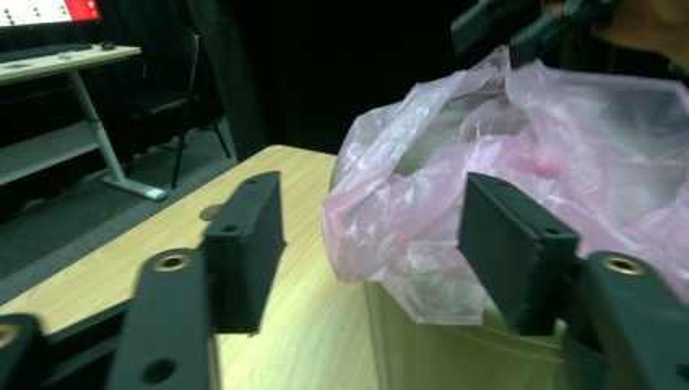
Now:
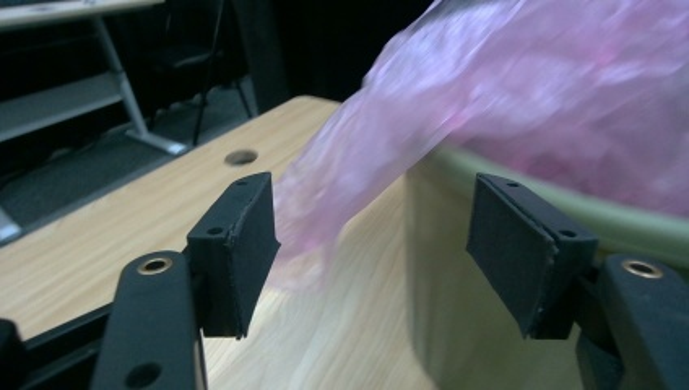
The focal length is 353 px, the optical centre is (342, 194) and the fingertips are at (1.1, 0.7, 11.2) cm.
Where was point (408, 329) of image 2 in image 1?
[376, 382]
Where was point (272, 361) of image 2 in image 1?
out of view
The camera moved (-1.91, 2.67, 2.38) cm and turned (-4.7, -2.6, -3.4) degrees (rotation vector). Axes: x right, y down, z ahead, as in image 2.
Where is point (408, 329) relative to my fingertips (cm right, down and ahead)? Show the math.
Match in image 1: (376, 382)
Lens distortion: small
With the camera's turn undone = (376, 382) rotated by (4.7, 2.6, 3.4) degrees = (381, 349)
Parallax in x = 381 - 408 = -27 px
Pixels from centre = 381 - 342 = 39 px
Depth = (focal length × move right - pixels from centre × move ahead) / parallax = (353 × (-1.91) - 39 × 2.38) / (-27) = (-674.23 - 92.82) / (-27) = -767.05 / (-27) = 28.4 cm
Right of the camera = (x - centre x) × depth / focal length = (408 - 342) × 28.4 / 353 = 5.3 cm
Down from the camera = (y - centre y) × depth / focal length = (329 - 194) × 28.4 / 353 = 10.9 cm
Offset = (right, down, depth) - fingertips = (5.3, 10.9, 28.4) - (1.1, 0.7, 11.2) = (4.2, 10.2, 17.2) cm
Would closing now pinch that exact spot? no
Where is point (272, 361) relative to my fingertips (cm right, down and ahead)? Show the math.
Match in image 1: out of view, so can't triangulate
Depth ≈ 27.2 cm
Right of the camera ≈ -5.5 cm
Down from the camera ≈ 13.0 cm
Offset = (right, down, depth) - fingertips = (-5.5, 13.0, 27.2) - (1.1, 0.7, 11.2) = (-6.6, 12.3, 16.0) cm
Would closing now pinch that exact spot? no
